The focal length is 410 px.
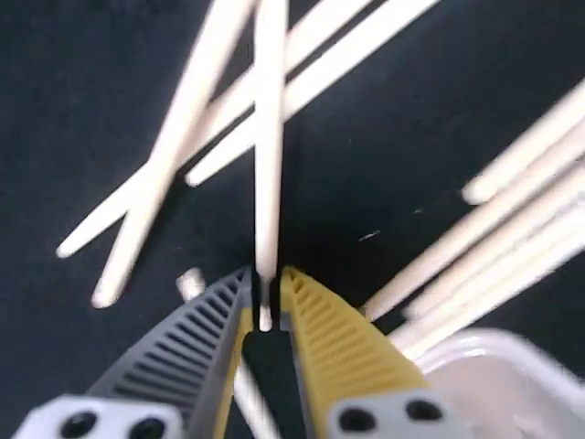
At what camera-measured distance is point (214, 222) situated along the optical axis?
0.116m

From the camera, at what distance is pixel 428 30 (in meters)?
0.087

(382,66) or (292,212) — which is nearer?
(382,66)

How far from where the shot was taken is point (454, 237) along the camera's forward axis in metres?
0.115

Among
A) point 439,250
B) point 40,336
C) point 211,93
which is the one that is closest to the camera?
point 211,93

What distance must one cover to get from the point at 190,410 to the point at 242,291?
3.6cm

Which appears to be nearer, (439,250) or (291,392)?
(439,250)

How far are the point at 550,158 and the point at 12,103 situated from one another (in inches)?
5.15

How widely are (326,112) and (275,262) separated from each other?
0.156ft

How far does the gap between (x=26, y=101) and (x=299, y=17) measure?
0.068m

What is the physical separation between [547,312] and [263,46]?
0.370 ft

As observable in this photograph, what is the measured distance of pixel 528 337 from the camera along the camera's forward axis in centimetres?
13.2

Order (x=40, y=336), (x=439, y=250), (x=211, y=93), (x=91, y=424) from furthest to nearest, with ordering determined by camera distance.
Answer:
(x=40, y=336)
(x=439, y=250)
(x=211, y=93)
(x=91, y=424)

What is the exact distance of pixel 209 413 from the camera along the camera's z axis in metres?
0.084

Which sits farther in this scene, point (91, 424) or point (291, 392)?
point (291, 392)

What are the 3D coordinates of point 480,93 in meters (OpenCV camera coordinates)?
(0.043, -0.028, 0.094)

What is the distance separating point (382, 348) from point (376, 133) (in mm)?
50

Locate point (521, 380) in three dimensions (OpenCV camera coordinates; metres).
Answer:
(0.076, 0.053, 0.137)

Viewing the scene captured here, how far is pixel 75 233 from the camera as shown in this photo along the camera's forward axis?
4.72 inches

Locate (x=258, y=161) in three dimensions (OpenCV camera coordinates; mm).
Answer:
(-9, -15, 106)

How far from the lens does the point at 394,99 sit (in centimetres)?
9.4

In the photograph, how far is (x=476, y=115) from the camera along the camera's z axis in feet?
0.316

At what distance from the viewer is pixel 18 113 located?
101 mm
